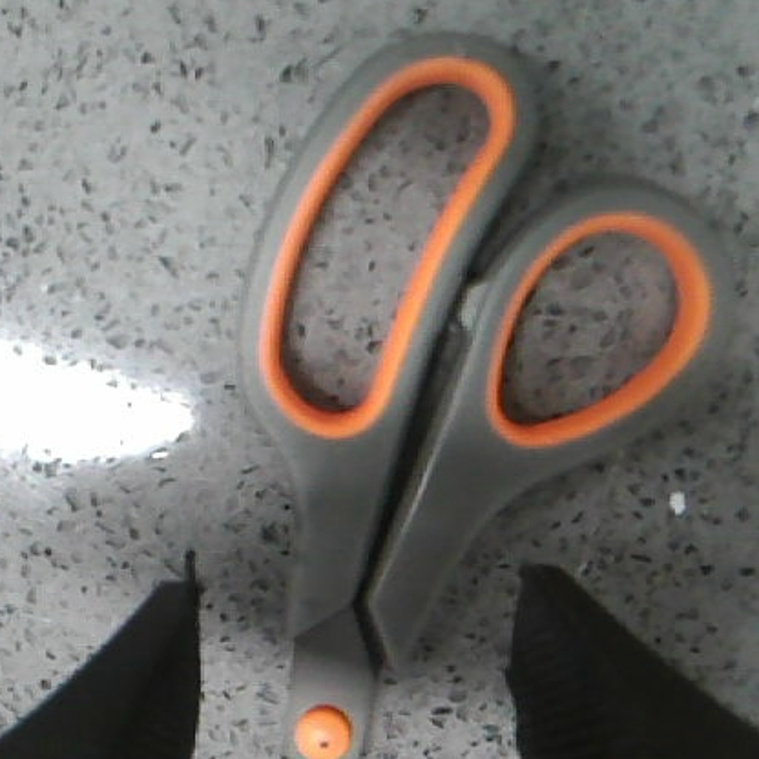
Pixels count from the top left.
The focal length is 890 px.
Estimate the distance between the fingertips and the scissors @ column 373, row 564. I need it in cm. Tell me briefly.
approx 3.8 cm
